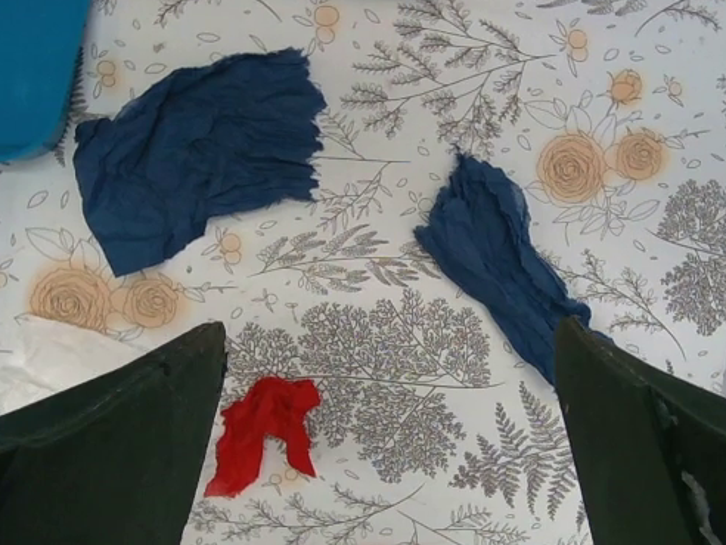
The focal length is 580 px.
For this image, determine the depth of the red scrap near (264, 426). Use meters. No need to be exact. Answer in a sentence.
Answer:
From where the picture was taken, the red scrap near (264, 426) is about 0.31 meters away.
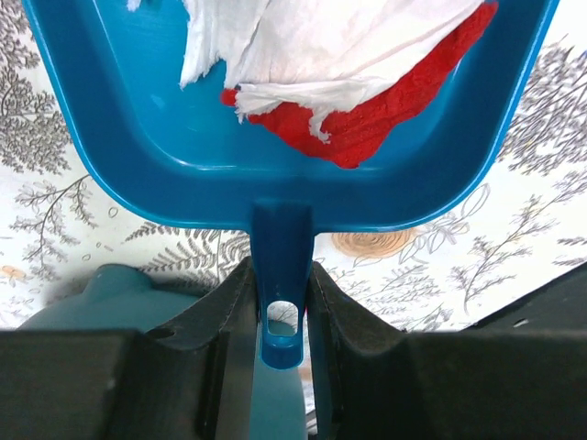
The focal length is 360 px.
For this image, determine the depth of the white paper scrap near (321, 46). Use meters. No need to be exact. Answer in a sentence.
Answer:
From where the picture was taken, the white paper scrap near (321, 46) is about 0.08 meters away.
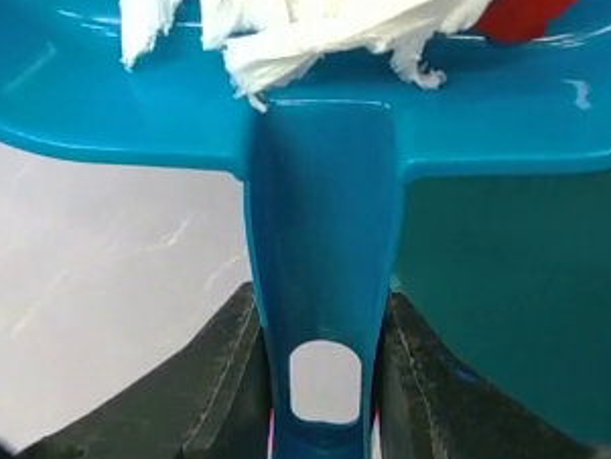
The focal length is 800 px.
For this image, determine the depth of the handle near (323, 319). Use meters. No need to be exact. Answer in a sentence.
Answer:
From where the picture was taken, the handle near (323, 319) is about 0.12 meters away.
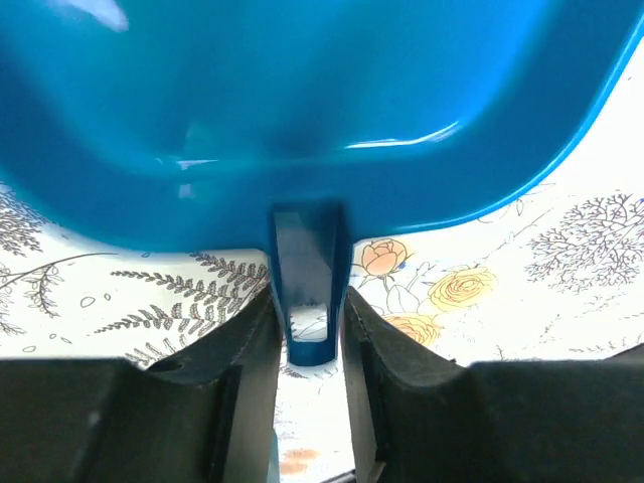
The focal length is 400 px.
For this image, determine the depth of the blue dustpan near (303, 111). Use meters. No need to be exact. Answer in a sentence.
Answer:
From where the picture was taken, the blue dustpan near (303, 111) is about 0.10 meters away.
